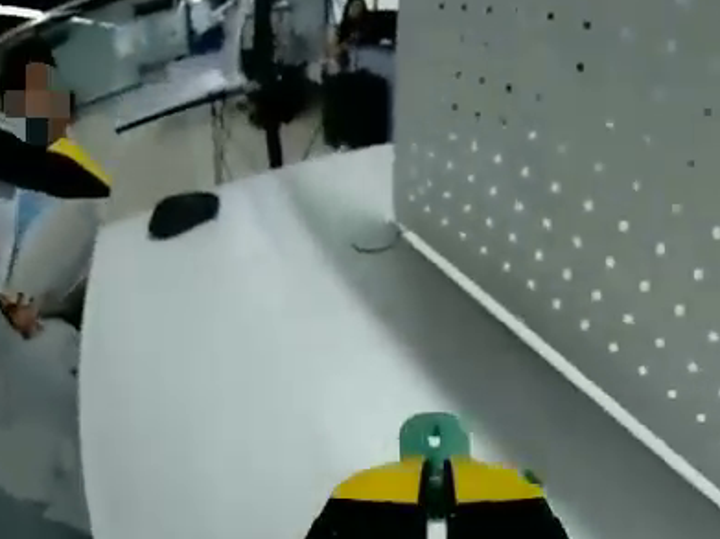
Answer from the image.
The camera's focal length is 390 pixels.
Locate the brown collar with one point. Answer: Not in this picture
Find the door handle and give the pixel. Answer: Not in the image
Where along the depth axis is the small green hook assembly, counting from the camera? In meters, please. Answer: 0.120 metres
